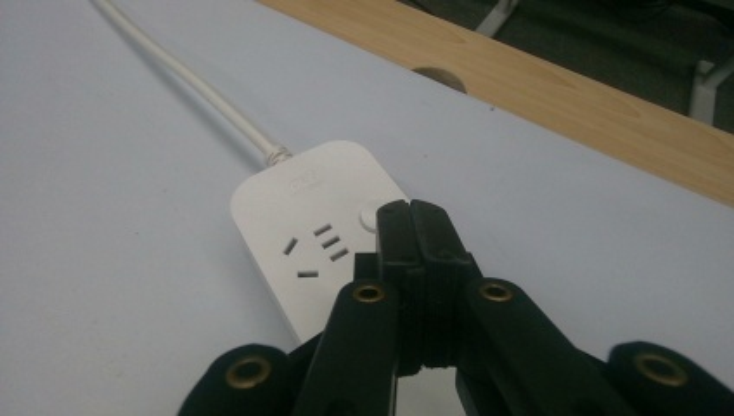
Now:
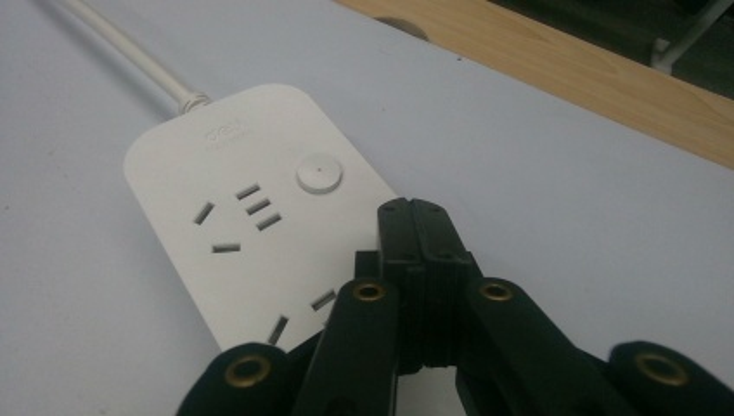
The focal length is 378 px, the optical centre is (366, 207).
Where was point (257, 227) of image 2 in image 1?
[330, 259]
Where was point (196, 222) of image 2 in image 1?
[285, 253]
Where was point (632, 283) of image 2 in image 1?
[643, 314]
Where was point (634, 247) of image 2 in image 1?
[647, 282]
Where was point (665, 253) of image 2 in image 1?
[676, 289]
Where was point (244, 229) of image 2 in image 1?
[321, 260]
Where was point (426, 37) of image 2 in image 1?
[464, 88]
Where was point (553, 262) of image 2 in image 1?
[571, 293]
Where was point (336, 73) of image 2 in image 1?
[385, 123]
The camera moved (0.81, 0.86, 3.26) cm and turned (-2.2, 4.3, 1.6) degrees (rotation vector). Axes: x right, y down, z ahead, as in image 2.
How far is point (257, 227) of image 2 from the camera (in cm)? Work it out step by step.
Same point in image 1: (330, 259)
Lens distortion: small
Corrected for the turn = (330, 259) rotated by (2.2, -4.3, -1.6) degrees = (303, 246)
Parallax in x = 303 - 257 = 46 px
Pixels from centre = 303 - 366 = -63 px
Depth = (focal length * move right - pixels from centre * move ahead) / parallax = (378 * 0.81 - (-63) * 3.26) / 46 = (306.18 - (-205.38)) / 46 = 511.56 / 46 = 11.1 cm
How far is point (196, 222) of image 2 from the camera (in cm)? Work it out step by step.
Same point in image 1: (285, 253)
Lens distortion: small
Corrected for the turn = (285, 253) rotated by (2.2, -4.3, -1.6) degrees = (256, 242)
Parallax in x = 256 - 196 = 60 px
Pixels from centre = 256 - 366 = -110 px
Depth = (focal length * move right - pixels from centre * move ahead) / parallax = (378 * 0.81 - (-110) * 3.26) / 60 = (306.18 - (-358.6)) / 60 = 664.78 / 60 = 11.1 cm
